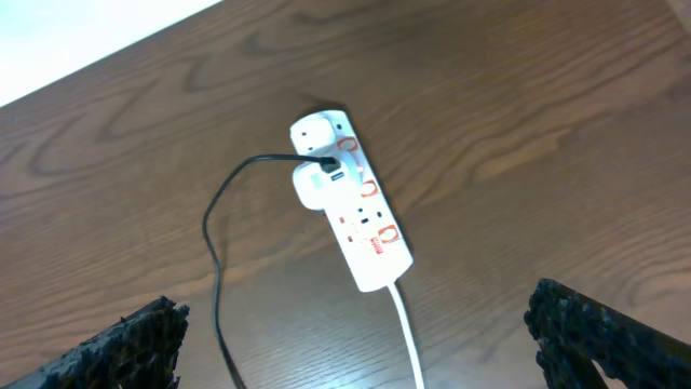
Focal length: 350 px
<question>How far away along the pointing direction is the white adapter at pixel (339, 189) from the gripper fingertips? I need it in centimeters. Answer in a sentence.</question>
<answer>The approach depth from the fingertips to the white adapter at pixel (339, 189) is about 25.7 cm.</answer>
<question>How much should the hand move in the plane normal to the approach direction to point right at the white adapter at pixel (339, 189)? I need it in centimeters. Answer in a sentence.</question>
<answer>The alignment correction needed for the white adapter at pixel (339, 189) in the gripper frame is 0.5 cm left and 7.5 cm down.</answer>
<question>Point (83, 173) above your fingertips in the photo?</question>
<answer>Yes.</answer>
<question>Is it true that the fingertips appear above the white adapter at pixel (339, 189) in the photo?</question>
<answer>No.</answer>
